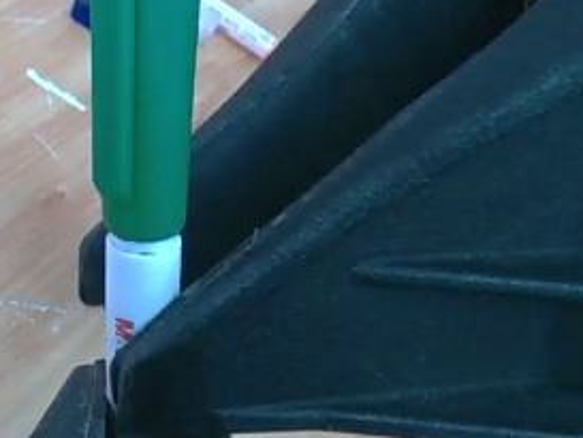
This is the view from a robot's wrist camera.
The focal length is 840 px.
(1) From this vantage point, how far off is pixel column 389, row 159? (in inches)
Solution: 4.1 inches
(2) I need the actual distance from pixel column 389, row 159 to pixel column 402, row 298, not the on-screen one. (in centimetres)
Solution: 1.9 centimetres
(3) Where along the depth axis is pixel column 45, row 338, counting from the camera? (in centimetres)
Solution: 25.9 centimetres
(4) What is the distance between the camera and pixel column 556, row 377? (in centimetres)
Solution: 12.5 centimetres
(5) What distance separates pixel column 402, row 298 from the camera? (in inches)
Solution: 4.3 inches
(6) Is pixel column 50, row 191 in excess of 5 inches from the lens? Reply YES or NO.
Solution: YES
